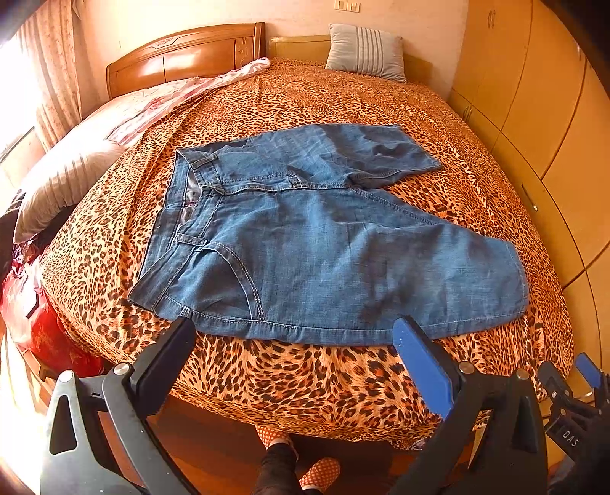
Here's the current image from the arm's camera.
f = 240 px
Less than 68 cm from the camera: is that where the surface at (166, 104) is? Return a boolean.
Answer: False
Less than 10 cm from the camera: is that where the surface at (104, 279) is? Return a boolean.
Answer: False
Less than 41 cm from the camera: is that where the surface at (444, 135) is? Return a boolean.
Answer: False
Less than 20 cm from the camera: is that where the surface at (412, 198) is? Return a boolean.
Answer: False
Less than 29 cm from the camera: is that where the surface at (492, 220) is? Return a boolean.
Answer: False
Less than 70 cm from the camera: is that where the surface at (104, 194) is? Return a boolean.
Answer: True
